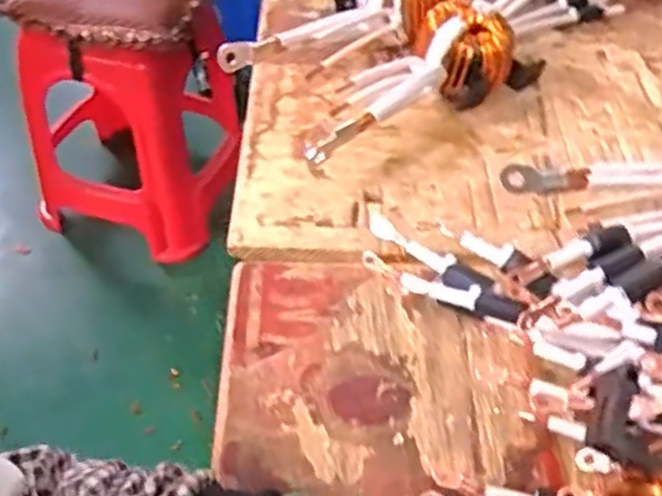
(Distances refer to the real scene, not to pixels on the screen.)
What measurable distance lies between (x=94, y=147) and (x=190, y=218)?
40.0cm

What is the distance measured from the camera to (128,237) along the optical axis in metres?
1.495

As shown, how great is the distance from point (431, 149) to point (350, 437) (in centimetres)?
28.7

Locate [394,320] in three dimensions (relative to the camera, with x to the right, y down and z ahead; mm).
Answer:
(43, 49, 477)

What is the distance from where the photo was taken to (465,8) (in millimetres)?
644

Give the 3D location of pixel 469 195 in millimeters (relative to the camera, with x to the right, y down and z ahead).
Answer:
(109, -41, 565)

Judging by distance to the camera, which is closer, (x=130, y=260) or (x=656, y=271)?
(x=656, y=271)

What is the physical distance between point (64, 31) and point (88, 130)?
0.512 m

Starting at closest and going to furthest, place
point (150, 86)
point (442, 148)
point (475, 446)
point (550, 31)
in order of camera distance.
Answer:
point (475, 446)
point (442, 148)
point (550, 31)
point (150, 86)

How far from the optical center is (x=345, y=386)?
0.435m

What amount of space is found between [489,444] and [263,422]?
0.440 ft

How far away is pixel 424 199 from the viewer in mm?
570

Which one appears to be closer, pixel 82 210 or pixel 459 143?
pixel 459 143

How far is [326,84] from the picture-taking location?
665 mm

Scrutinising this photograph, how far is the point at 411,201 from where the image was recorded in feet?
1.857

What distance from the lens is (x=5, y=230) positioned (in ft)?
5.183

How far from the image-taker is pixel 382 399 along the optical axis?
43.3 cm

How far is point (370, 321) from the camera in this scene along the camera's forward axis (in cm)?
47.6

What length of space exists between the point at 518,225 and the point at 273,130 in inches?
8.72

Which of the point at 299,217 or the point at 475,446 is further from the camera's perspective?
the point at 299,217

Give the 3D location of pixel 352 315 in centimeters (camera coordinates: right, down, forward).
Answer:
(1.4, 4.6, 47.9)

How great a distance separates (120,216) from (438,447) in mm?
1184

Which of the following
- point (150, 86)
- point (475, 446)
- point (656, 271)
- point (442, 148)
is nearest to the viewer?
point (656, 271)
